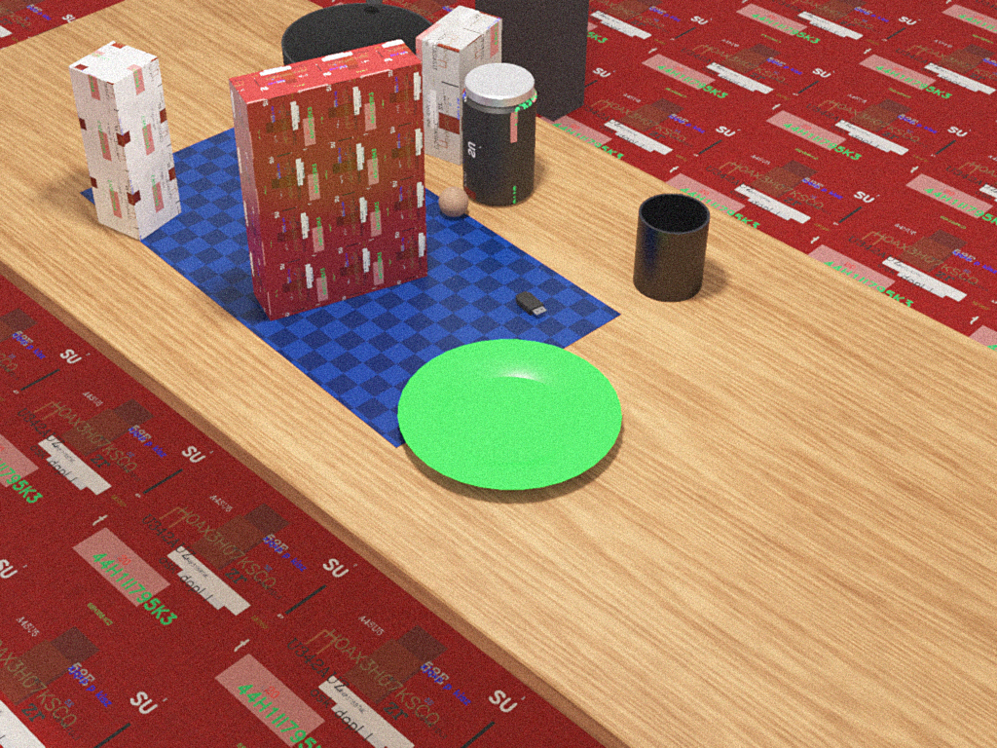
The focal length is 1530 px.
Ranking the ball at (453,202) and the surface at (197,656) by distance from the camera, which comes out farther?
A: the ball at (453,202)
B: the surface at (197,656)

B

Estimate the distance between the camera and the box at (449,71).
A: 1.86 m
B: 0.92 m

A

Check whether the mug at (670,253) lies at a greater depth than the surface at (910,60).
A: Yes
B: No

B

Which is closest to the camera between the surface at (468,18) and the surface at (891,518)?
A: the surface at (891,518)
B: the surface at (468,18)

A

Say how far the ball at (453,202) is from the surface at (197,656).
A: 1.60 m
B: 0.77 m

B

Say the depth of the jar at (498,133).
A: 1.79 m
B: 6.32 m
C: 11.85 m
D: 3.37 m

A

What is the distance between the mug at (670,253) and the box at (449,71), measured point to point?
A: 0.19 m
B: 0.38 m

B

